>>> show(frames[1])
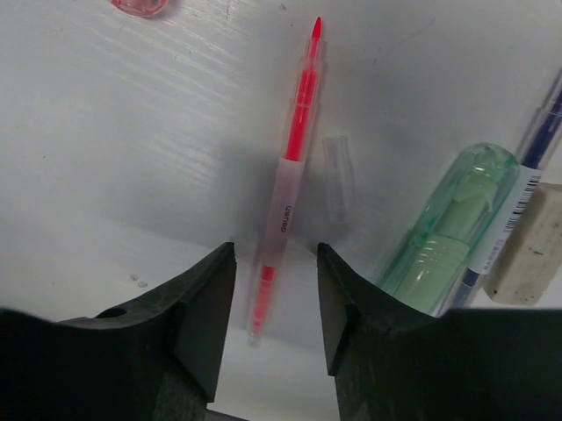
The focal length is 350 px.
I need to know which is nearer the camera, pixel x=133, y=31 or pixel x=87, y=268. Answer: pixel x=133, y=31
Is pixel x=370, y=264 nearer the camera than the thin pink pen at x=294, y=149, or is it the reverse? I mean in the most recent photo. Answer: the thin pink pen at x=294, y=149
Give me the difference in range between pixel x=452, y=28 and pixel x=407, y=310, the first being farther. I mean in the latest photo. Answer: 1.1 inches
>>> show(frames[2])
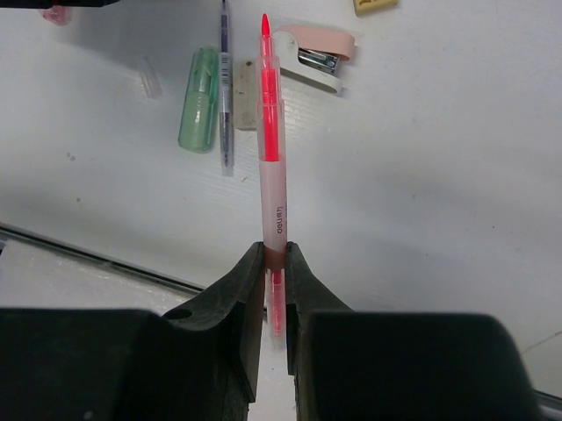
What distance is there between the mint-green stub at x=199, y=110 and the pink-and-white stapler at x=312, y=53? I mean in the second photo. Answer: 4.0 inches
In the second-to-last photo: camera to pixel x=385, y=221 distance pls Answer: 5.6 inches
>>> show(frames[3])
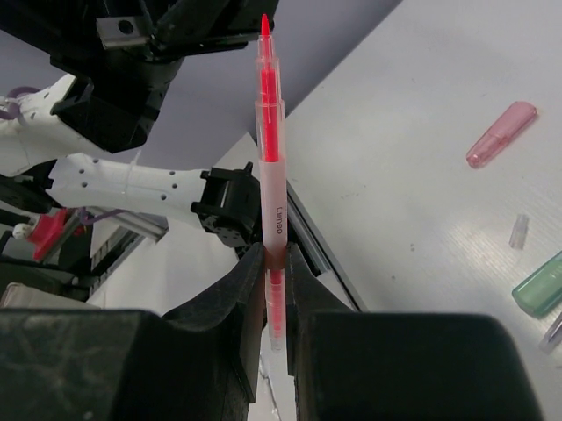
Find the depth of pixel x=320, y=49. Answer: 26.3 inches
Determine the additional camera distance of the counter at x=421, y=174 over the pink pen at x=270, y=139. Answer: 11.9 inches
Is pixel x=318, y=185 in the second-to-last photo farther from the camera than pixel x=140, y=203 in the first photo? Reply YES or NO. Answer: YES
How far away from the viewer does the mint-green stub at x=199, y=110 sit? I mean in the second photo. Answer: 11.2 inches
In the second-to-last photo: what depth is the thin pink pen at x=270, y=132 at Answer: 5.3 inches
